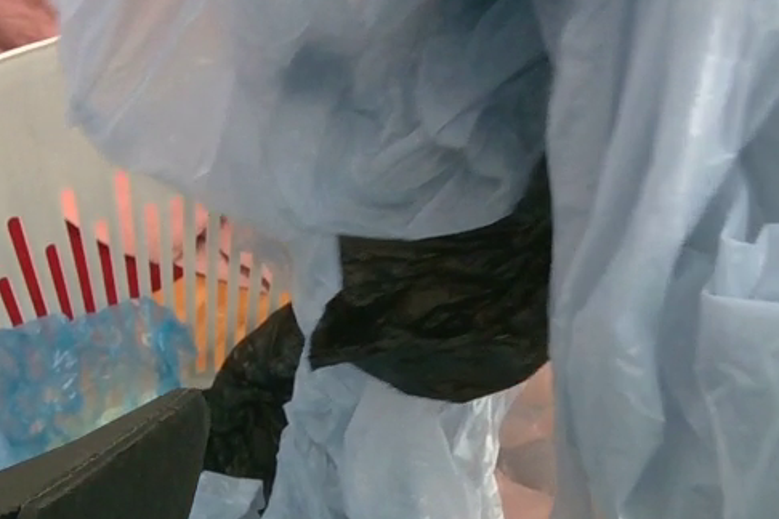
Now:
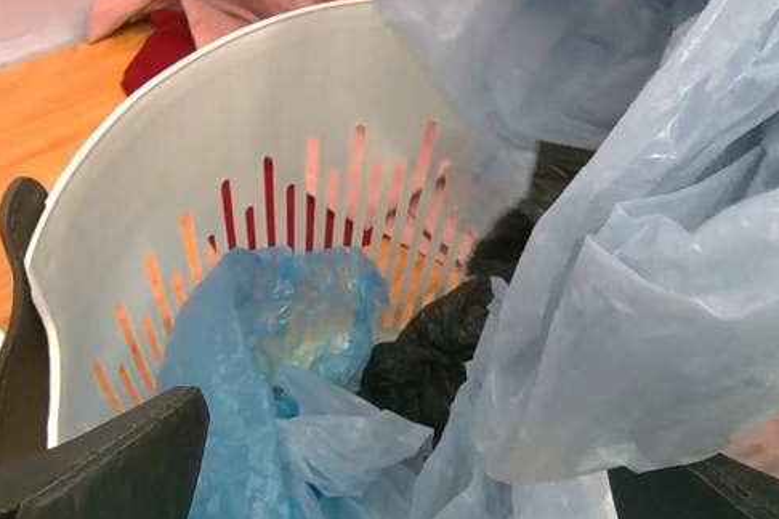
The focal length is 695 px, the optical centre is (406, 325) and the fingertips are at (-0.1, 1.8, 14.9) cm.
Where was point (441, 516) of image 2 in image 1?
out of view
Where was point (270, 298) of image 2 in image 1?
[49, 374]
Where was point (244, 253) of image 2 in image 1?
[4, 333]
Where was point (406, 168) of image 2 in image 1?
[184, 205]
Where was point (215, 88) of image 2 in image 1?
out of view
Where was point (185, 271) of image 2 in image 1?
out of view
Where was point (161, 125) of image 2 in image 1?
out of view
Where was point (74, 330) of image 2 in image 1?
out of view
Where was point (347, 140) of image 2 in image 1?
[106, 185]
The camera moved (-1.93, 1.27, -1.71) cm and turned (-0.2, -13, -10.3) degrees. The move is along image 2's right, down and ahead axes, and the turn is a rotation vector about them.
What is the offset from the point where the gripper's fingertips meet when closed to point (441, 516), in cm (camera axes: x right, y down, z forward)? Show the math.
Match in image 1: out of view, so can't triangulate
Depth by eye ≈ 24.9 cm
Right of the camera = (x − centre x) × depth ÷ focal length = (441 − 406) × 24.9 ÷ 695 = 1.3 cm
Down from the camera = (y − centre y) × depth ÷ focal length = (516 − 325) × 24.9 ÷ 695 = 6.8 cm
Offset = (right, down, depth) − fingertips = (1.3, 6.8, 24.9) − (-0.1, 1.8, 14.9) = (1.4, 5.0, 10.0) cm
Between the fingers? no
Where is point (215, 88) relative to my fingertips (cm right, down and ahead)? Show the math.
Match in image 1: out of view, so can't triangulate
Depth by eye ≈ 27.6 cm
Right of the camera = (x − centre x) × depth ÷ focal length = (215 − 406) × 27.6 ÷ 695 = -7.6 cm
Down from the camera = (y − centre y) × depth ÷ focal length = (88 − 325) × 27.6 ÷ 695 = -9.4 cm
Offset = (right, down, depth) − fingertips = (-7.6, -9.4, 27.6) − (-0.1, 1.8, 14.9) = (-7.5, -11.2, 12.7) cm
Between the fingers? no
